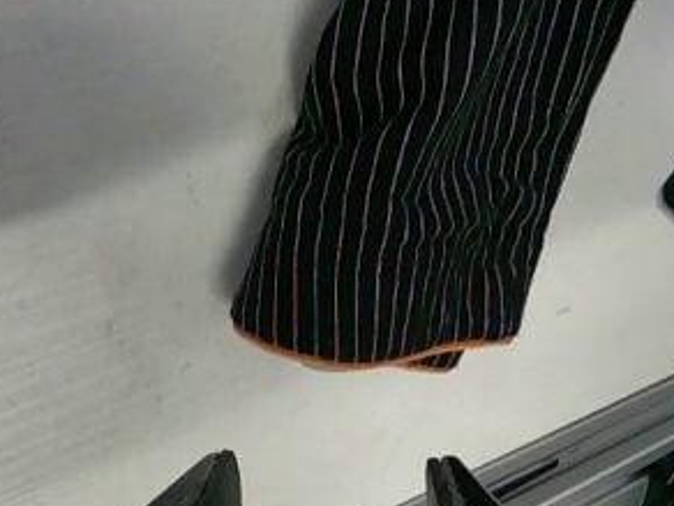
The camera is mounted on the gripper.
(1) How far apart, point to point, are the surface at x=222, y=40 and the surface at x=446, y=384?
Solution: Around 137mm
(2) Measure the straight-line distance from the surface at x=21, y=403 to the surface at x=215, y=294.
Solution: Around 52mm
(3) Is the camera more than 120mm away from the surface at x=63, y=442? Answer yes or no.
Solution: Yes
